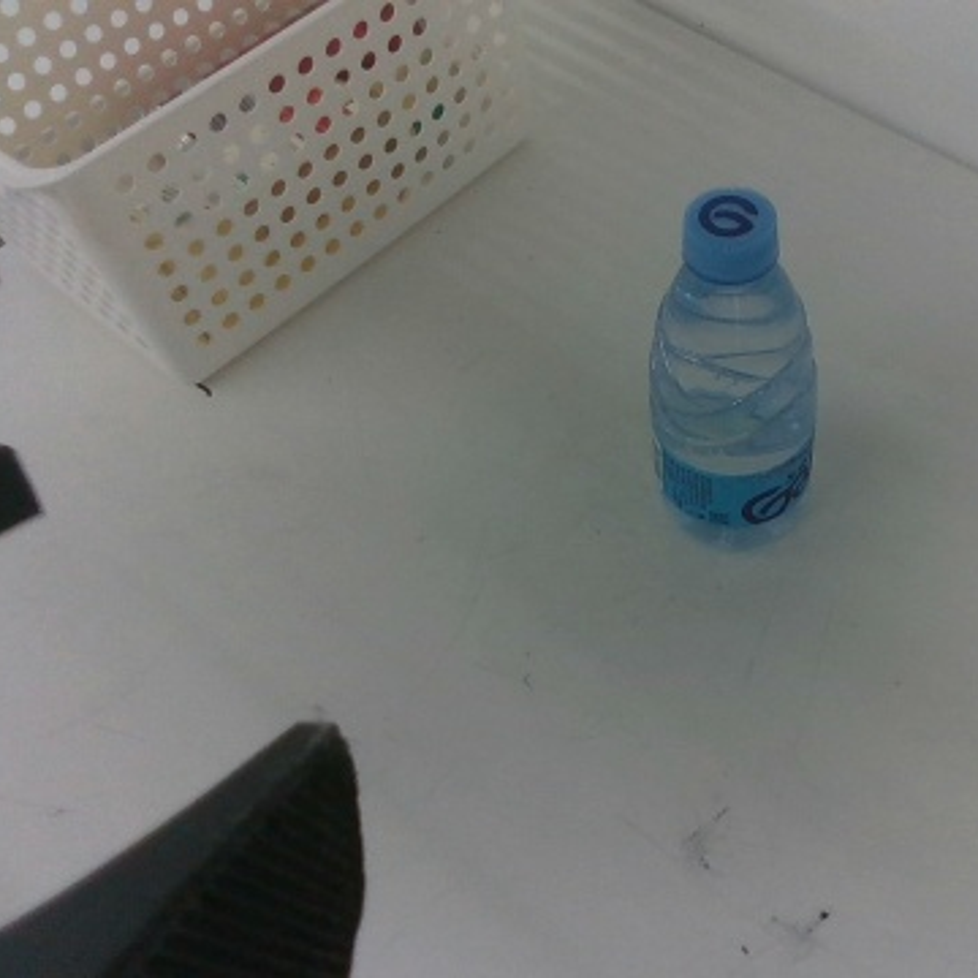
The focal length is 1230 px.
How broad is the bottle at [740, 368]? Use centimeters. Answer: The bottle at [740, 368]: about 6.1 centimeters.
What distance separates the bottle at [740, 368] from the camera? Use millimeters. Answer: Roughly 440 millimeters.
